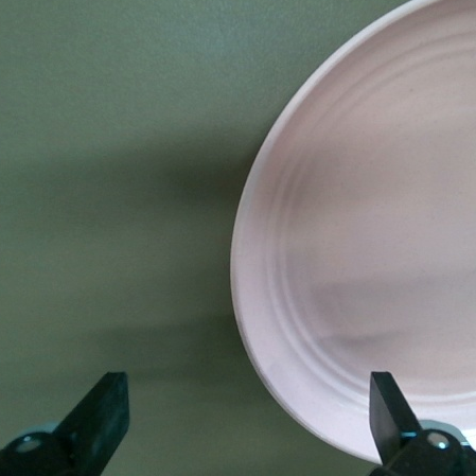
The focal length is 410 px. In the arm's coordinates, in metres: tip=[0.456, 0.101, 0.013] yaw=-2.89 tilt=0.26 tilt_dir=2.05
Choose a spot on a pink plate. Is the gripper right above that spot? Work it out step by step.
Pink plate: at (424, 224)
Going straight down, the gripper lands at: (249, 350)
Gap right in the picture: about 0.074 m
Gap up in the picture: about 0.057 m
Picture right, in the arm's axes = (cos(yaw), sin(yaw)) = (cos(-2.89), sin(-2.89)) = (-0.969, -0.249)
Picture up, in the arm's axes = (-sin(yaw), cos(yaw)) = (0.249, -0.969)
Move = gap right * picture right + gap up * picture up = 0.074 * (-0.969, -0.249) + 0.057 * (0.249, -0.969) = (-0.058, -0.074) m
Target = tip + move = (0.456, 0.101) + (-0.058, -0.074) = (0.398, 0.027) m
Distance to move = sqrt((-0.058)^2 + (-0.074)^2) = 0.094 m
Lined up (within 0.02 m)? 0.094 >= 0.02, so no
